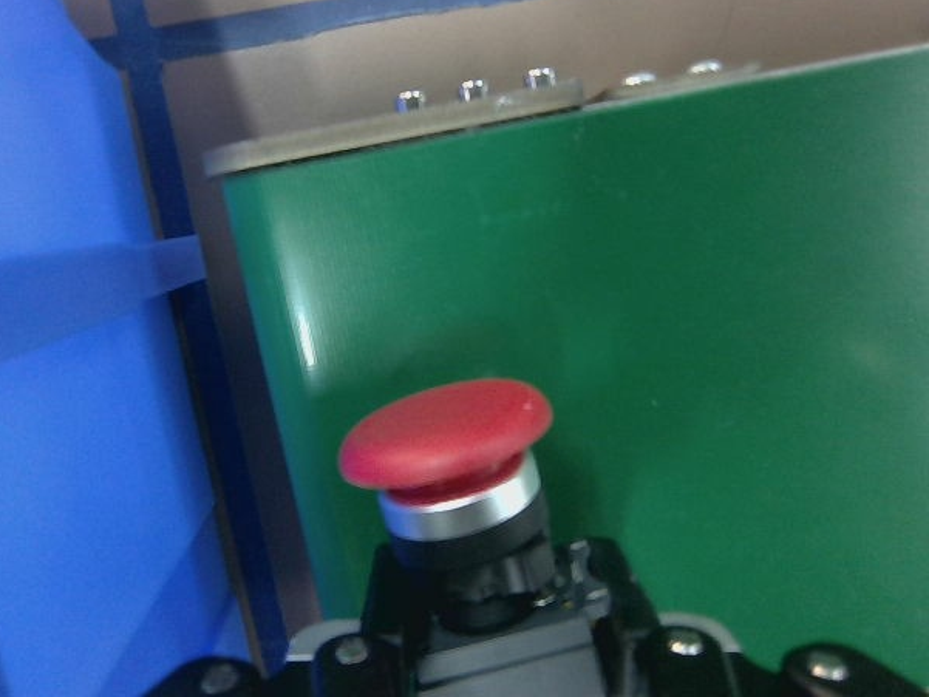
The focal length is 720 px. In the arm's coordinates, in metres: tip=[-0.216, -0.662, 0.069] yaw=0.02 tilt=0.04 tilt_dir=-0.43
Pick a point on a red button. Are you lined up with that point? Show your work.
Red button: at (442, 435)
Where the gripper would land: (490, 570)
Offset right in the image: about -0.011 m
Offset up in the image: about 0.042 m
Image right, in the arm's axes = (cos(yaw), sin(yaw)) = (cos(0.02), sin(0.02)) = (1.000, 0.020)
Image up, in the arm's axes = (-sin(yaw), cos(yaw)) = (-0.020, 1.000)
Move = offset right * image right + offset up * image up = -0.011 * (1.000, 0.020) + 0.042 * (-0.020, 1.000) = (-0.012, 0.042) m
Goal = tip + move = (-0.216, -0.662) + (-0.012, 0.042) = (-0.228, -0.620) m
Distance to move = sqrt((-0.012)^2 + 0.042^2) = 0.044 m
Lined up (within 0.02 m)? 0.044 >= 0.02, so no
